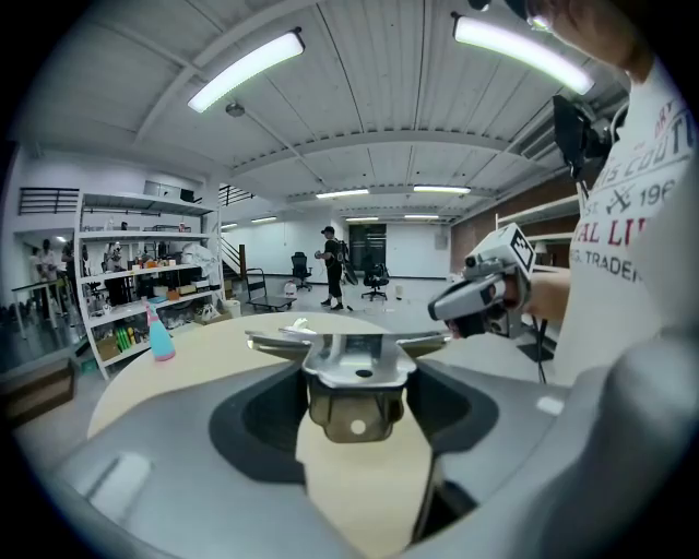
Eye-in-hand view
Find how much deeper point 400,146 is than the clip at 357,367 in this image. Around 2.08 meters.
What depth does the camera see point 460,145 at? Around 1.68 meters.
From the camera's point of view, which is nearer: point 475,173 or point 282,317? Point 282,317.
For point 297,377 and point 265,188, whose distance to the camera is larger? Point 265,188.
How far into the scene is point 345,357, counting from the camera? Around 0.10 meters.
